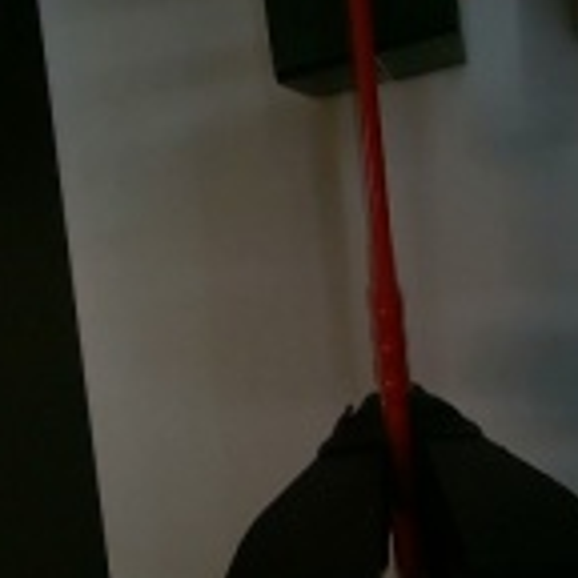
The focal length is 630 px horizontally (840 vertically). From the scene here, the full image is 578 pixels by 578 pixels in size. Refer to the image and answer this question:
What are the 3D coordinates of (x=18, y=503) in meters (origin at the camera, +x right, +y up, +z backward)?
(-0.099, -0.060, -0.241)

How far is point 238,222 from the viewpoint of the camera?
0.654 feet

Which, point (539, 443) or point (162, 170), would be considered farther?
point (162, 170)

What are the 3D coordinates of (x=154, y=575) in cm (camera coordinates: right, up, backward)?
(-4.7, -7.5, -22.2)

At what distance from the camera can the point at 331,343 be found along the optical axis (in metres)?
0.191

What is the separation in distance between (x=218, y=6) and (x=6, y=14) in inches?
3.06

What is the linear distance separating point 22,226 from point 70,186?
23mm

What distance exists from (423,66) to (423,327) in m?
0.055

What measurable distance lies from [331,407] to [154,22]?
105 millimetres

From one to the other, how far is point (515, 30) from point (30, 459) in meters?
0.196

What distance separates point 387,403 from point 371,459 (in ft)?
0.040

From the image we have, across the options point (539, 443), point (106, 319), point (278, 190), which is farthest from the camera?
point (106, 319)

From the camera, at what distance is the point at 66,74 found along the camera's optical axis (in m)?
0.218

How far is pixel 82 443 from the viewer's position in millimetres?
228

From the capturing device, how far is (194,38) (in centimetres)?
20.0

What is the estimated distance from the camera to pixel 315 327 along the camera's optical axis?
0.193m

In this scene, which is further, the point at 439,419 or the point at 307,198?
the point at 307,198

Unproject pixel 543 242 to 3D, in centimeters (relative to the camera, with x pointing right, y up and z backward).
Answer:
(7.0, 1.0, -16.6)

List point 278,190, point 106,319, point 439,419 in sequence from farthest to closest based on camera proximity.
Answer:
point 106,319
point 278,190
point 439,419

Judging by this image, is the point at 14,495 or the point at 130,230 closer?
the point at 130,230

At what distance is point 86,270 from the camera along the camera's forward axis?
0.221 meters

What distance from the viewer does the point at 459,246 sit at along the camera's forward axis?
6.86 inches

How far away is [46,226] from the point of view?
0.741 feet
